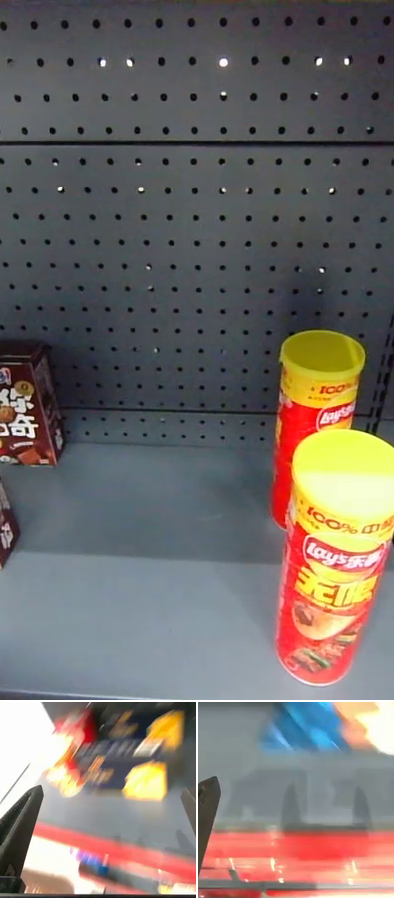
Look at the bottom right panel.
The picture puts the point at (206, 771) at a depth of 28.2 centimeters.
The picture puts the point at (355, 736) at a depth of 25.4 centimeters.
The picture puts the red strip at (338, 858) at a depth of 28.3 centimeters.
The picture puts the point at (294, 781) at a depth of 27.4 centimeters.
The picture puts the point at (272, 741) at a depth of 28.7 centimeters.
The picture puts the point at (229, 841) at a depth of 26.0 centimeters.
